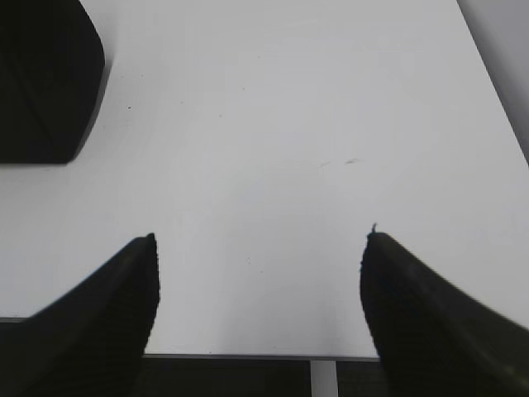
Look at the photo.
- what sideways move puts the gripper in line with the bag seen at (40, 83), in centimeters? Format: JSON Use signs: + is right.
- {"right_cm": -17.8}
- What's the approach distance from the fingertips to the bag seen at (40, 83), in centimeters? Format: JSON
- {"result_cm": 24.8}
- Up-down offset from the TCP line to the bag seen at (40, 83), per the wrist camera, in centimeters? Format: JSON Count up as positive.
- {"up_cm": 0.9}
